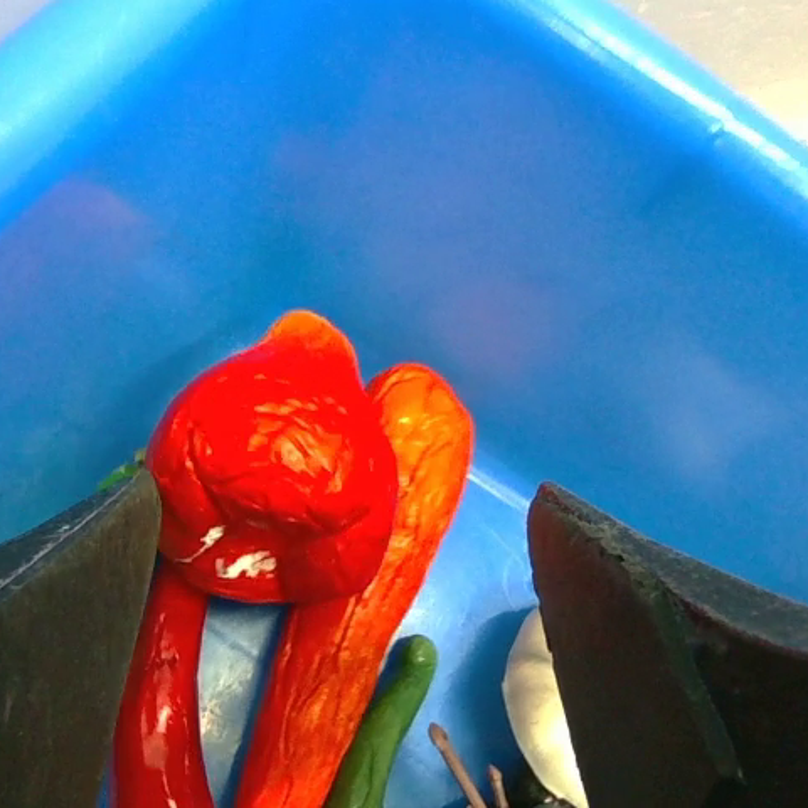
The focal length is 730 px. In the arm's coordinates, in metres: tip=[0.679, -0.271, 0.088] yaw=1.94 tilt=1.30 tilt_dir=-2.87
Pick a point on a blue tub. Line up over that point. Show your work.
Blue tub: at (458, 172)
Spot straight below the gripper: (339, 502)
Offset right in the image: about 0.022 m
Offset up in the image: about 0.077 m
Image right, in the arm's axes = (cos(yaw), sin(yaw)) = (cos(1.94), sin(1.94)) = (-0.361, 0.933)
Image up, in the arm's axes = (-sin(yaw), cos(yaw)) = (-0.933, -0.361)
Move = offset right * image right + offset up * image up = 0.022 * (-0.361, 0.933) + 0.077 * (-0.933, -0.361) = (-0.080, -0.007) m
New position = tip + move = (0.679, -0.271) + (-0.080, -0.007) = (0.599, -0.278) m
Length of the move = sqrt((-0.080)^2 + (-0.007)^2) = 0.080 m
Already lined up (within 0.02 m)? 0.080 >= 0.02, so no
